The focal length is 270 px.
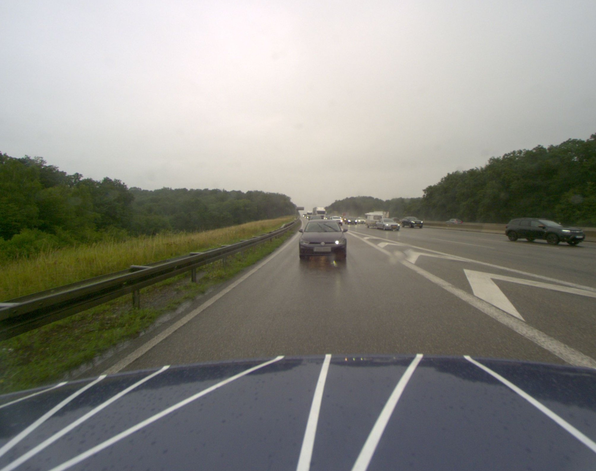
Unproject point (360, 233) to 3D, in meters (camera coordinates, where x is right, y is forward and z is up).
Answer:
(6.00, 24.75, 0.25)

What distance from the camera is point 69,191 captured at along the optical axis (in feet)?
150

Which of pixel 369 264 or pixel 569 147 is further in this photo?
pixel 569 147

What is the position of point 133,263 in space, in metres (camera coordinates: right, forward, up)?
(-5.44, 9.91, -0.92)

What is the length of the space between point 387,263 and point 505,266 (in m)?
3.70

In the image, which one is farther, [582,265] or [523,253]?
[523,253]

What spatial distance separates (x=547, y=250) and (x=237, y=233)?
2159 centimetres

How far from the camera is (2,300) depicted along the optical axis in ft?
21.8

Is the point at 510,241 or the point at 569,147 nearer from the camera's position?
the point at 510,241

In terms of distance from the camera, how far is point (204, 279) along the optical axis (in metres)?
7.79

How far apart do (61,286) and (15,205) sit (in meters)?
38.7

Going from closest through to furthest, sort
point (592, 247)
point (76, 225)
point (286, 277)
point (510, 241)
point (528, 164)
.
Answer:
1. point (286, 277)
2. point (592, 247)
3. point (510, 241)
4. point (76, 225)
5. point (528, 164)

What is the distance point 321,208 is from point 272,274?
66.3 m

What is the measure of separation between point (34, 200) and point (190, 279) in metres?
46.3

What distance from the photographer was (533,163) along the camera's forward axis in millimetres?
66270

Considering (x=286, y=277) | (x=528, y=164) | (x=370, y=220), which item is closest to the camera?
(x=286, y=277)

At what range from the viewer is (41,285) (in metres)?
7.10

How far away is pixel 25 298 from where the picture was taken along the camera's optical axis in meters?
6.80

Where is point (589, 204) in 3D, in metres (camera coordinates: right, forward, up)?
(60.90, 49.12, 6.33)

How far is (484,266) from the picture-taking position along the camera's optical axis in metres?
8.21

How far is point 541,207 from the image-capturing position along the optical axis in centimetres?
6632

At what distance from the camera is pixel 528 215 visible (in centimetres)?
7192

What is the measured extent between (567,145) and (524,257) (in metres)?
80.9
